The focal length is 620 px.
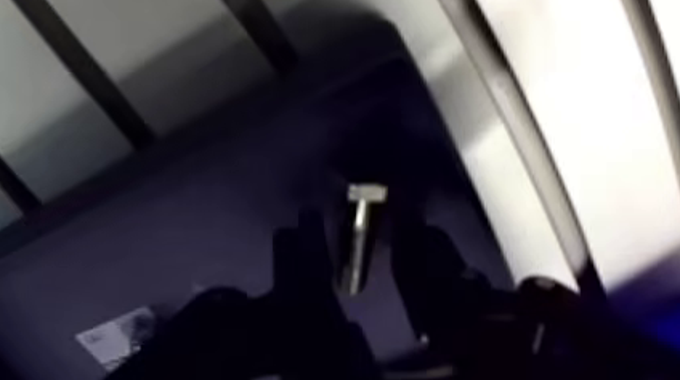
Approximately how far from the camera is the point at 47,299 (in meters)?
0.201

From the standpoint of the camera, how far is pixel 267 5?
0.161 metres

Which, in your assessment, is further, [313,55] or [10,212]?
[10,212]

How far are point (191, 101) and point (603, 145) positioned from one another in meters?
0.132

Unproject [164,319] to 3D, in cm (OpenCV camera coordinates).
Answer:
(-6.1, 4.6, 20.8)

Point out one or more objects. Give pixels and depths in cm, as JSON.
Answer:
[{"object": "small white label", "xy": [114, 335], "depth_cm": 21.1}]

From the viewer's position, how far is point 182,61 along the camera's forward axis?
16.8cm

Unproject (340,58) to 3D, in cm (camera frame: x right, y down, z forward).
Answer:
(0.1, -3.3, 15.3)

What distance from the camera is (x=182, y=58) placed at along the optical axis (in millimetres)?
167

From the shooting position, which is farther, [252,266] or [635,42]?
[252,266]

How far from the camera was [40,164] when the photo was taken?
181 millimetres

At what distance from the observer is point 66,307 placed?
203 mm

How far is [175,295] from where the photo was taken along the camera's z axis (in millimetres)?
202

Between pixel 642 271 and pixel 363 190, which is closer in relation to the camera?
pixel 363 190

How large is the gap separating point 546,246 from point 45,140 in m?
0.172

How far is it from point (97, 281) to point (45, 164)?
45mm

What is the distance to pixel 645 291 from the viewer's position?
22.4cm

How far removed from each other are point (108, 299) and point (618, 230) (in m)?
0.183
